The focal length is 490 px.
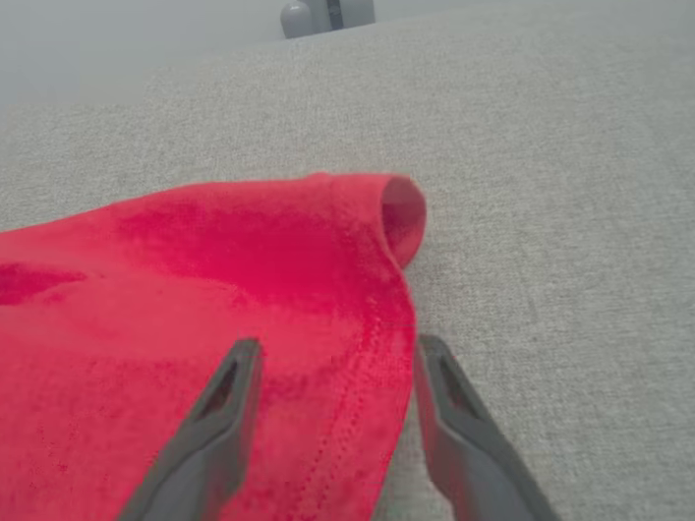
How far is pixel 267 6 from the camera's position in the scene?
58.6cm

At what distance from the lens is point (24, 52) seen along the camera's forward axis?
0.608 meters

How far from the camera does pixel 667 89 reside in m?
0.217

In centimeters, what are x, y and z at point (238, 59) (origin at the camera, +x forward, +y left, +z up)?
(30.4, 6.9, 12.6)

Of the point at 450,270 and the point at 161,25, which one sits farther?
the point at 161,25

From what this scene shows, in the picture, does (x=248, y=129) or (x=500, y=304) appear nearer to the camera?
(x=500, y=304)

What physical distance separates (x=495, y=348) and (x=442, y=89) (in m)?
0.140

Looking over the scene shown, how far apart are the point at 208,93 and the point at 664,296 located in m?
0.239

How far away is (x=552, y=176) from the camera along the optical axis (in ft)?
0.627

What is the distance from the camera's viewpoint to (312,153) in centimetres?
22.0

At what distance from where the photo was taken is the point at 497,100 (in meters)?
0.227

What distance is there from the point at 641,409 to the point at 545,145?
0.111 metres

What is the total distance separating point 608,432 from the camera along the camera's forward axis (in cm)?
13.3

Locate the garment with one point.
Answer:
(94, 327)

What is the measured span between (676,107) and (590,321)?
12.0 centimetres

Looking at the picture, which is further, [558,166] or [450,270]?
[558,166]

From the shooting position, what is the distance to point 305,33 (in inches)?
23.87

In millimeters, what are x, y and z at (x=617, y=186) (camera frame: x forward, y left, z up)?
(184, -100, 28)
